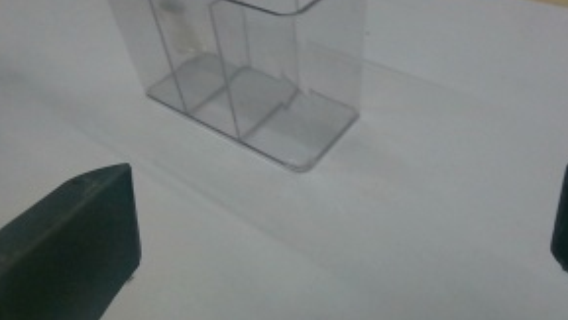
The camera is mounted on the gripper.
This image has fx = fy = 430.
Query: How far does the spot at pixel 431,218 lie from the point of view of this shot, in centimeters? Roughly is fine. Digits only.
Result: 19
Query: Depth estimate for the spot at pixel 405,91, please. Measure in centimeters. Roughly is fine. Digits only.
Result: 26
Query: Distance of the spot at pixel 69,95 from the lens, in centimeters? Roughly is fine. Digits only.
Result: 29
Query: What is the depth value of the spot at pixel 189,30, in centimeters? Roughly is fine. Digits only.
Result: 20
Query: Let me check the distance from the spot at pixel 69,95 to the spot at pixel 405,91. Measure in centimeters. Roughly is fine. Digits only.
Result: 22
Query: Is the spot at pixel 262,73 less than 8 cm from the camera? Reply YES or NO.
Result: NO
